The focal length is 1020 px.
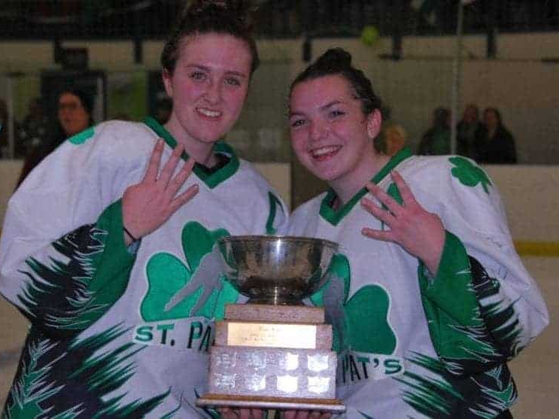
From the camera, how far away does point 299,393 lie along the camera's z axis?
80.5 inches

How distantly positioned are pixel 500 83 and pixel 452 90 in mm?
847

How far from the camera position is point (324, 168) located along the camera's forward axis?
2422mm

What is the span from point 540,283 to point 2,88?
19.5 ft

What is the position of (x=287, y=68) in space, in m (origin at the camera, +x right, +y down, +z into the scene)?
(0.08, -1.40, 10.19)

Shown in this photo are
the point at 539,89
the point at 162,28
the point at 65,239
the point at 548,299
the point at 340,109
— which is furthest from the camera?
the point at 162,28

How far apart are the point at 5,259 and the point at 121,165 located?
0.31 meters

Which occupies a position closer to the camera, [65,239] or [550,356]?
[65,239]

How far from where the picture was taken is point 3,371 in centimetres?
533

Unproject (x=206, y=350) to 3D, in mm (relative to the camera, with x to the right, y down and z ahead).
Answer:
(-161, 311, 2256)

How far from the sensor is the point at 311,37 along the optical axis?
1297cm

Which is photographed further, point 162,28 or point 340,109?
point 162,28

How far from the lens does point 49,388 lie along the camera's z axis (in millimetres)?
2153

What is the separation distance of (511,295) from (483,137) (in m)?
8.24

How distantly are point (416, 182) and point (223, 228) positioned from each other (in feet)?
1.48

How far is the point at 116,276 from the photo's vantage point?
2.10 m

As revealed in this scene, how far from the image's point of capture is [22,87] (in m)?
10.8

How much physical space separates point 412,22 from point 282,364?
11.0 metres

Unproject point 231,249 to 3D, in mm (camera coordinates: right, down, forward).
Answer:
(-99, 82, 2114)

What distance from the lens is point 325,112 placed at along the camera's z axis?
241 cm

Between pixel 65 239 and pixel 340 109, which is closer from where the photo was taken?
pixel 65 239

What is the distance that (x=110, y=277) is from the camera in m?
2.08

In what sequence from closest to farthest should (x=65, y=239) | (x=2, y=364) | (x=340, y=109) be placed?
1. (x=65, y=239)
2. (x=340, y=109)
3. (x=2, y=364)
